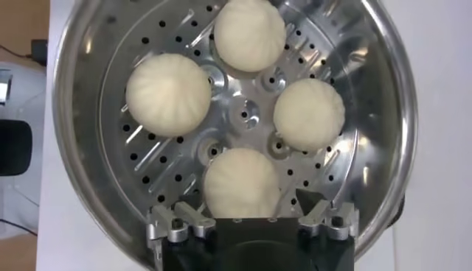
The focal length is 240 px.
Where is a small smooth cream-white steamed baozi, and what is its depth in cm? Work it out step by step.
Pixel: (167, 88)
Opposite edges: (126, 95), (210, 95)
Span in pixels = 210 - 126 = 84 px
Actual span ≈ 7.3 cm
Distance = focal length * actual span / span in pixels = 240 * 7.3 / 84 = 20.9 cm
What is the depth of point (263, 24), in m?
0.232
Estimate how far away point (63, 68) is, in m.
0.161
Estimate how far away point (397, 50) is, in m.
0.227
